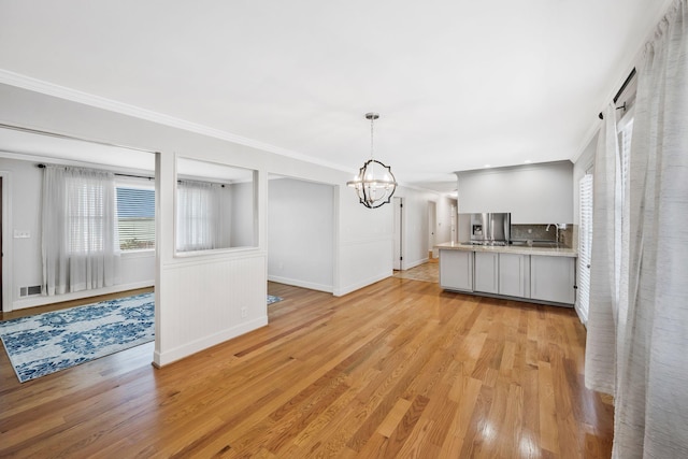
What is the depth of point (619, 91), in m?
2.03
